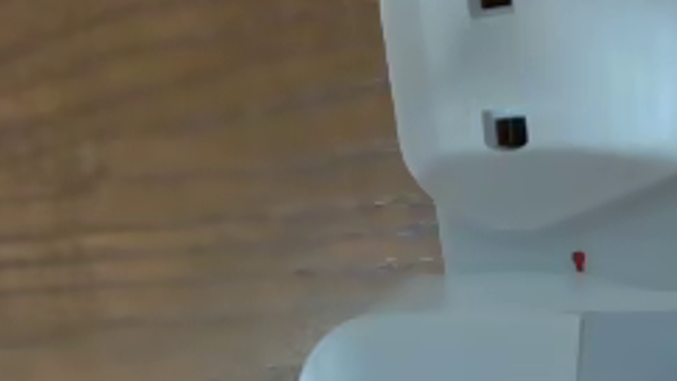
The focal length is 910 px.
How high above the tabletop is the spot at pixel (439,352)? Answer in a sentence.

Its height is 5.6 cm.

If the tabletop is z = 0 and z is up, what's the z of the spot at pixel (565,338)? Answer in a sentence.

It's 5.4 cm up.

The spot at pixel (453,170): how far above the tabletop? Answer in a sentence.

It's 3.0 cm up.

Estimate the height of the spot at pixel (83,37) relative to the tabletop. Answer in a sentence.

It's 0.0 cm up.

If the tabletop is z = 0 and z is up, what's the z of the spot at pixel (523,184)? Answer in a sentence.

It's 3.0 cm up.

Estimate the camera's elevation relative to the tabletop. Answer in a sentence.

It's 15.2 cm up.

